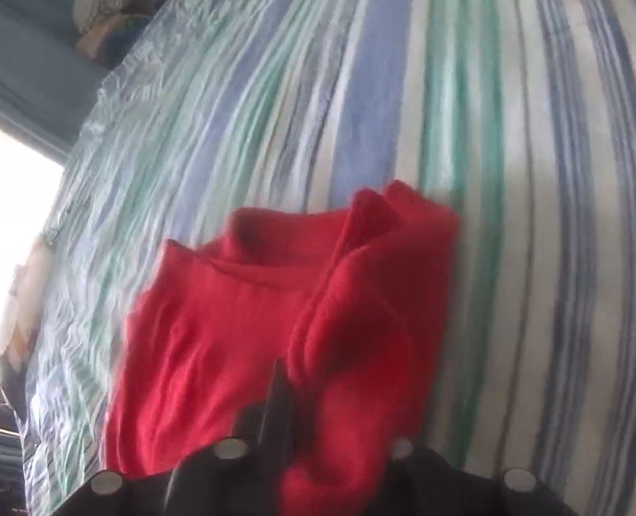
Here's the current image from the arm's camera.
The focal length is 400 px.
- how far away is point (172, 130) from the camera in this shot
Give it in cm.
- around 48.5 cm
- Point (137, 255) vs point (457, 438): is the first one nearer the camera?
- no
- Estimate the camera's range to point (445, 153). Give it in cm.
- around 18.5 cm
